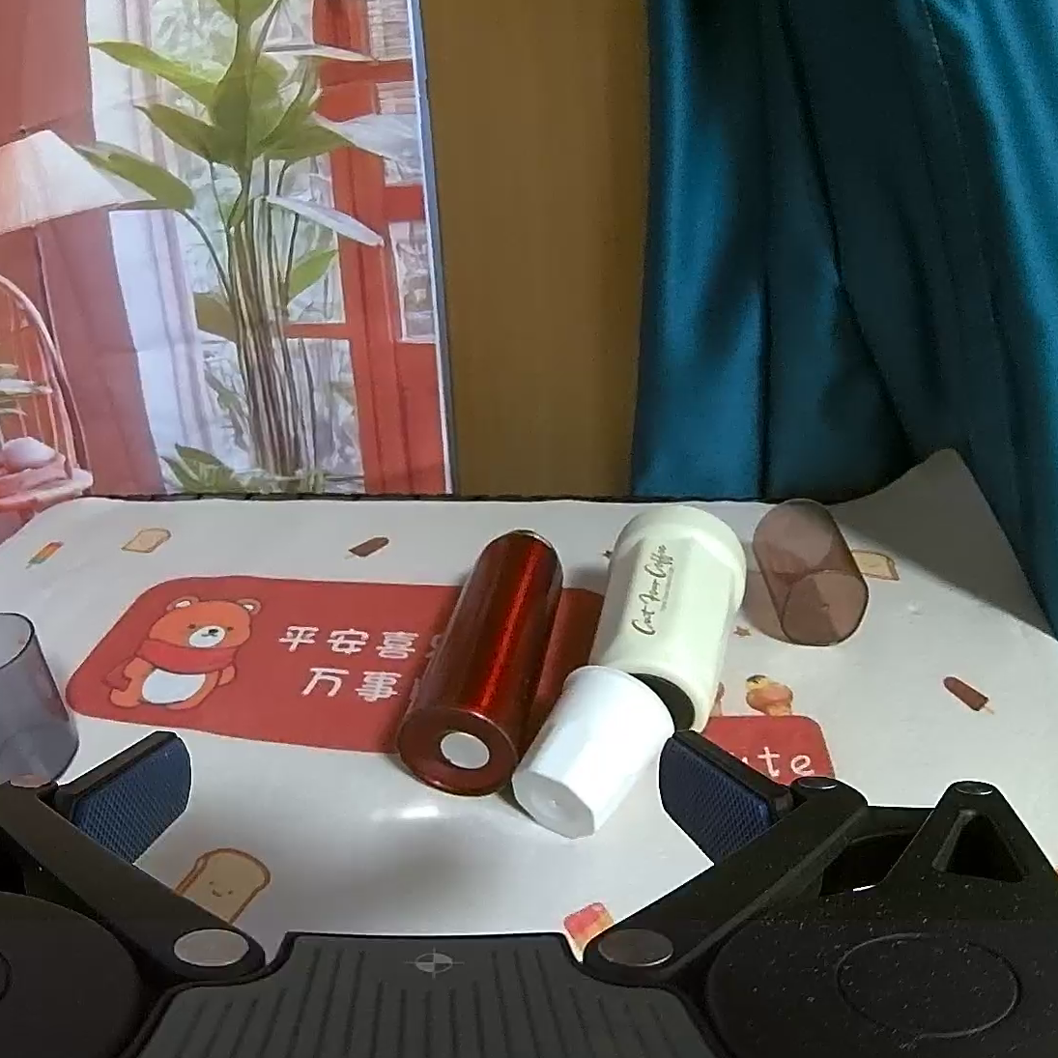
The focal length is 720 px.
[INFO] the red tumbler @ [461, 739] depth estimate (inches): 13.4
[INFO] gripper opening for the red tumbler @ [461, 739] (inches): 2.3
